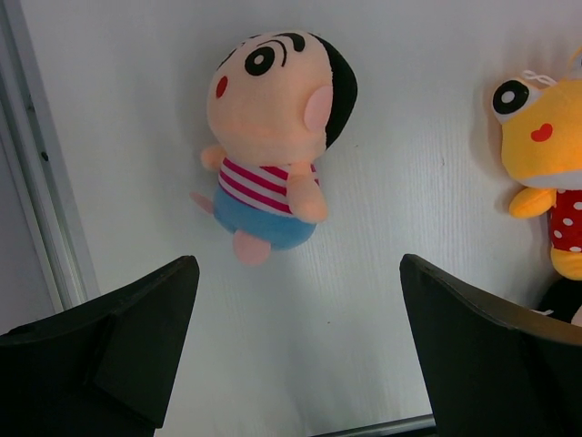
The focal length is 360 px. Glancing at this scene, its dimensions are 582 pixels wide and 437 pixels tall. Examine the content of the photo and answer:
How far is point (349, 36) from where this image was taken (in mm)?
316

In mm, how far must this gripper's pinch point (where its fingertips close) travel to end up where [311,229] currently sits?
127

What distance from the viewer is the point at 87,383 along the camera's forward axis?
7.3cm

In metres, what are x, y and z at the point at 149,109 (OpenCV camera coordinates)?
(-0.131, -0.098, 0.318)

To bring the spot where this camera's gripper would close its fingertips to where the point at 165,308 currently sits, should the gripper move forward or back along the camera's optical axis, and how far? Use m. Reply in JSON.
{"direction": "back", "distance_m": 0.035}

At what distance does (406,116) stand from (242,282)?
22.4 cm

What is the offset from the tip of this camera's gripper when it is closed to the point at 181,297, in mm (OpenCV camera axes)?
(-43, 9, -20)

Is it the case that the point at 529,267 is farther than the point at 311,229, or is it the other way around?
the point at 529,267

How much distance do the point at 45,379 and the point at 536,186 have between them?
14.47 inches

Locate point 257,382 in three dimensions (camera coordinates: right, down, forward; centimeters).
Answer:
(-4.0, 17.2, 37.2)

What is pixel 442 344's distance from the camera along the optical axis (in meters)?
0.105

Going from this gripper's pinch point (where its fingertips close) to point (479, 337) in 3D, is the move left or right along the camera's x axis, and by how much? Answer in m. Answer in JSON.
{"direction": "right", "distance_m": 0.042}

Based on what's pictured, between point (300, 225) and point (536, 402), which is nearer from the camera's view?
point (536, 402)

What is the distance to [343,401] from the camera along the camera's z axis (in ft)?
1.251

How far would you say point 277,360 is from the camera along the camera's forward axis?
36.8 centimetres

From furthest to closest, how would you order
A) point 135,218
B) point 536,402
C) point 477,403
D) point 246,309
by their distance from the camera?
point 246,309 → point 135,218 → point 477,403 → point 536,402

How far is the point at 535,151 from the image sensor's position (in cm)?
29.2

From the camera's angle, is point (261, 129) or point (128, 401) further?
point (261, 129)

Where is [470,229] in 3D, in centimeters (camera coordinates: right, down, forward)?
(17.6, 1.1, 35.5)

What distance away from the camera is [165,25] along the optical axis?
1.003ft

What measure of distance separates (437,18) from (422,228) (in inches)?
7.59

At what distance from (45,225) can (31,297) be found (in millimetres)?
74

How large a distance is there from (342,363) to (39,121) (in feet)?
1.241

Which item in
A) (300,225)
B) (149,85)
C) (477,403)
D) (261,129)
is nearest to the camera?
(477,403)

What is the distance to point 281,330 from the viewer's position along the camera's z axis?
14.27 inches

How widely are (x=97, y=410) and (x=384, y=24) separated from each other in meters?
0.345

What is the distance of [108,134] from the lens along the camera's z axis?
32.0cm
